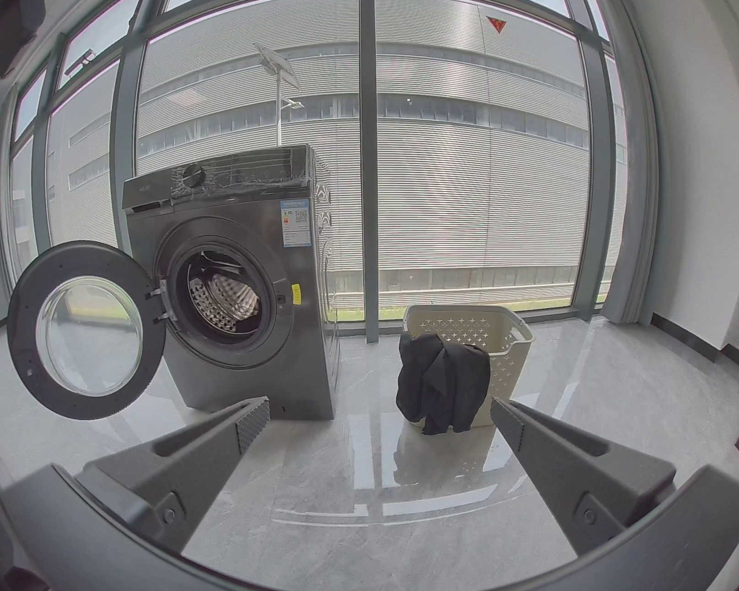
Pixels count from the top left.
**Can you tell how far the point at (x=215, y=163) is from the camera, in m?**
approximately 0.456 metres

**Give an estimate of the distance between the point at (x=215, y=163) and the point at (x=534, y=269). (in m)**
approximately 1.657 metres

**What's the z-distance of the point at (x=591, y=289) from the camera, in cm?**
approximately 121.9 centimetres

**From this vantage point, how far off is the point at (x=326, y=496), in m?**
approximately 0.522 metres

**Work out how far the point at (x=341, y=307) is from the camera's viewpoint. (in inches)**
approximately 52.1 inches

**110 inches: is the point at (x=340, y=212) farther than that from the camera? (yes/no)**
no

